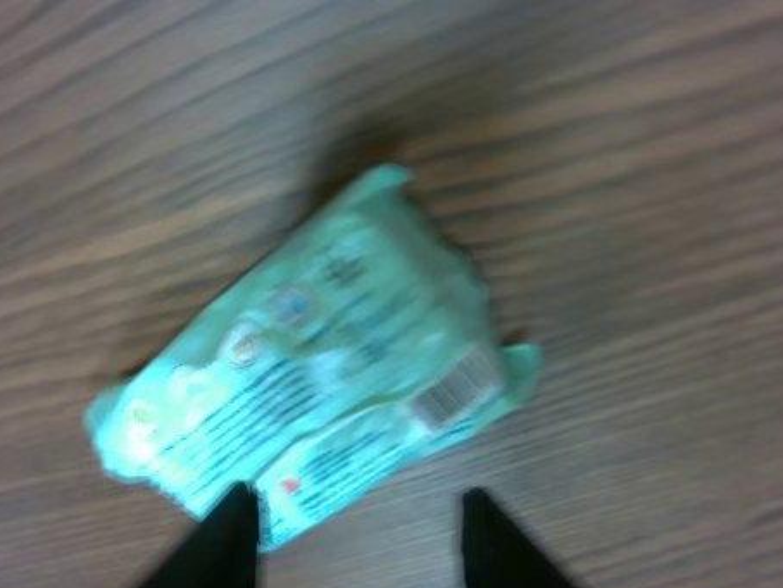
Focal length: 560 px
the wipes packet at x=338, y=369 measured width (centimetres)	6.4
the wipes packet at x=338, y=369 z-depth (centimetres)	14.0
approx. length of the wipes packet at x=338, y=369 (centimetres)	10.6
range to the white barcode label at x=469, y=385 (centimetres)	14.5
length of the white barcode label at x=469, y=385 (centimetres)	2.5
